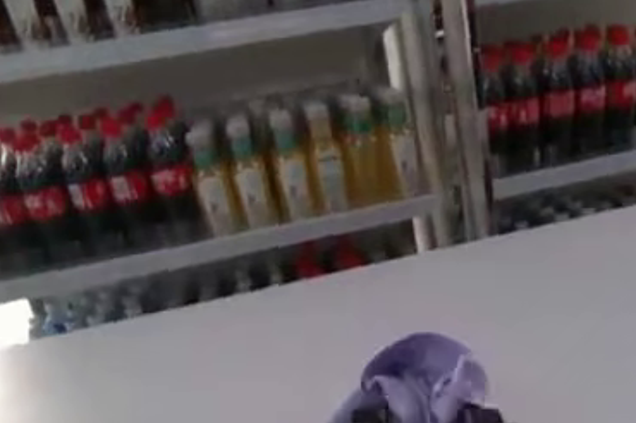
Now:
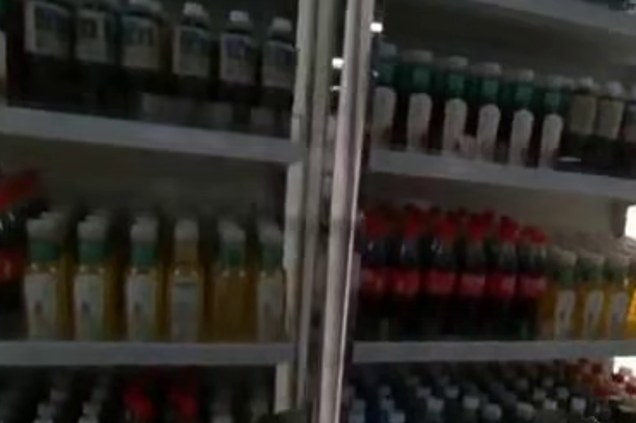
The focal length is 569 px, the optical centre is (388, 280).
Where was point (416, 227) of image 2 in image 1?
[526, 55]
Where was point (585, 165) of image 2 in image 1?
out of view
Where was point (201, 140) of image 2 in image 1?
[310, 18]
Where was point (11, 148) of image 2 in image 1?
[141, 82]
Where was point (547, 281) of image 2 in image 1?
out of view
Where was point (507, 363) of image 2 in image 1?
out of view
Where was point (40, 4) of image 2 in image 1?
out of view
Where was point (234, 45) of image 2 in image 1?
out of view
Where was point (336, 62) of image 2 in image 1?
out of view
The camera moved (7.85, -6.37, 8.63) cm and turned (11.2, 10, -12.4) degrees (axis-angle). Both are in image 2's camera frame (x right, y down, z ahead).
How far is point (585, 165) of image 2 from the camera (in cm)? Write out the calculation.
Match in image 1: out of view, so can't triangulate
Estimated depth ≈ 122.0 cm
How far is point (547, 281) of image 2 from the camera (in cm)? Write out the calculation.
Match in image 1: out of view, so can't triangulate
Estimated depth ≈ 121.9 cm
